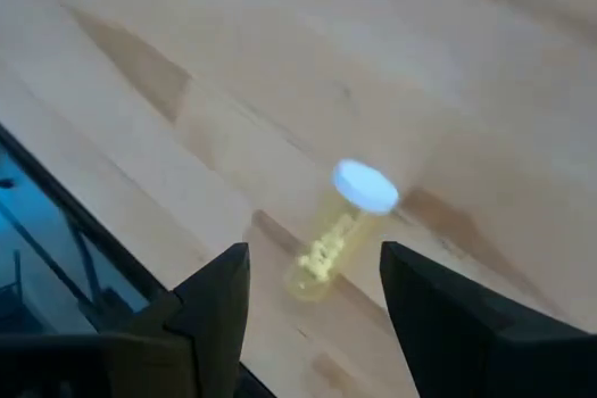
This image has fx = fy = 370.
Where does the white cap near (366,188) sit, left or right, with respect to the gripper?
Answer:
The white cap near (366,188)? right.
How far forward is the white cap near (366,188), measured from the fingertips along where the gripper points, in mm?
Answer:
About 48 millimeters.
